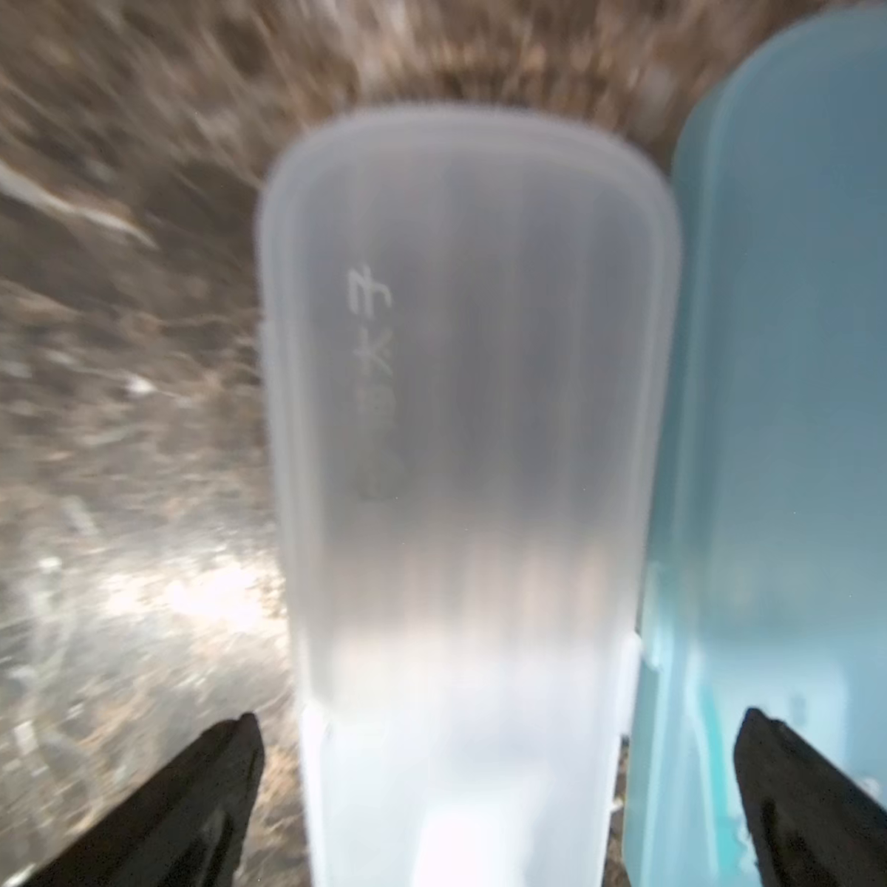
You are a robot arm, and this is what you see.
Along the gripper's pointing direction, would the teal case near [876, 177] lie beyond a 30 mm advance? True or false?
true
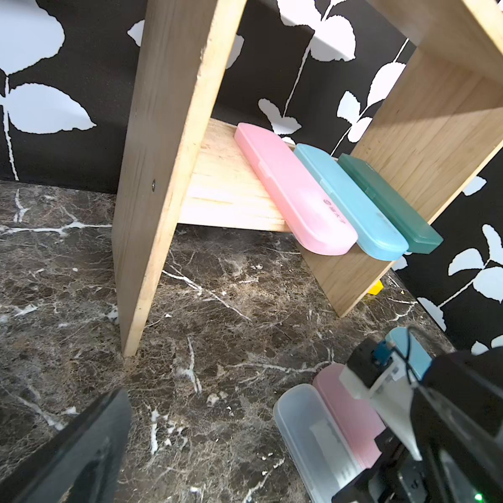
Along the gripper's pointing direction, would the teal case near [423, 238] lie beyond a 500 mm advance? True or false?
false
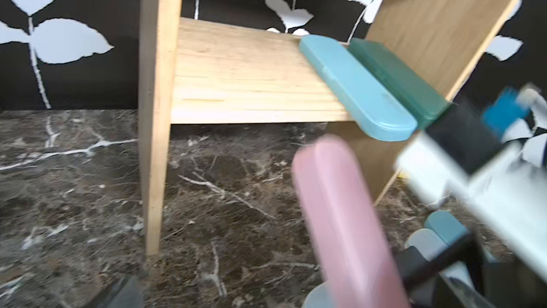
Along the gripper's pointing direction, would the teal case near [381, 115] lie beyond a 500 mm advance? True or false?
false
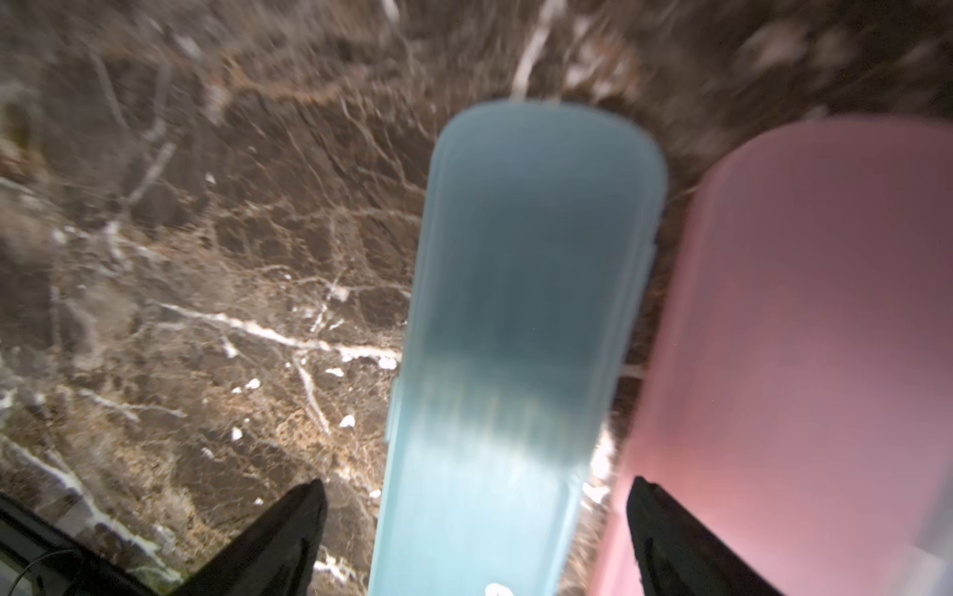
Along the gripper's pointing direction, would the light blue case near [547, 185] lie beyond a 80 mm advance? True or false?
false
